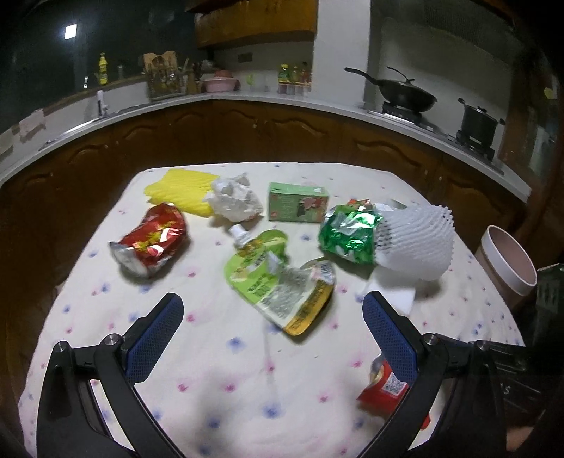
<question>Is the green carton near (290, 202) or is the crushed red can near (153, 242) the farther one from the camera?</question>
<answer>The green carton sits farther back.</answer>
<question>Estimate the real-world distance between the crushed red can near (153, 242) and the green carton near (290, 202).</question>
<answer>It's about 0.191 m.</answer>
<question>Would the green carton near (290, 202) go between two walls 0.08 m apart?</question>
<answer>yes</answer>
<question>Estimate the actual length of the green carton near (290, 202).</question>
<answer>Probably 0.086 m.</answer>
